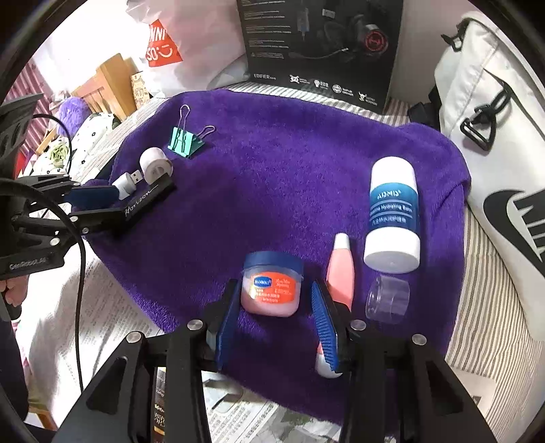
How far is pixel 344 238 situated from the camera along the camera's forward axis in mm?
130

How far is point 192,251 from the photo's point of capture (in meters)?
0.146

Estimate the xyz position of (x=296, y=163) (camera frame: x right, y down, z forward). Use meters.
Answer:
(0.017, -0.060, 0.175)

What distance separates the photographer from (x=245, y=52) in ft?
0.774

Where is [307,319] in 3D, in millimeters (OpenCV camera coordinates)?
(18, 53, 118)

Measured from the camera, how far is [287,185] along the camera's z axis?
0.541 feet

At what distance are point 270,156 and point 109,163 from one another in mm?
188

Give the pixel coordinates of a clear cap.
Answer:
(388, 300)

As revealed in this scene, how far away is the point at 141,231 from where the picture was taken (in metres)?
0.158

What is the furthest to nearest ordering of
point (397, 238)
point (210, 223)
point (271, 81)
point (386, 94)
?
point (271, 81), point (386, 94), point (210, 223), point (397, 238)

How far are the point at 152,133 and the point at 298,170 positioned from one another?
18.5 centimetres

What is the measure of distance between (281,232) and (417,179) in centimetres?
12.4

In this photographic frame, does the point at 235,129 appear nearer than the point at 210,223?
No

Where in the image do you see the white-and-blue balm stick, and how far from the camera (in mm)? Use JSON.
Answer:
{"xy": [392, 211], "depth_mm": 109}

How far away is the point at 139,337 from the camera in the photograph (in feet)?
0.204

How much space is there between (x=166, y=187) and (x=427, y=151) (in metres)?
0.232

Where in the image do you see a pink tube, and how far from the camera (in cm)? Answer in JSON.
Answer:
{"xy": [341, 273], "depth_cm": 11.8}

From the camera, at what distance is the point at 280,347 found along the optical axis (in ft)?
0.365

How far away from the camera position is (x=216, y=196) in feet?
0.547
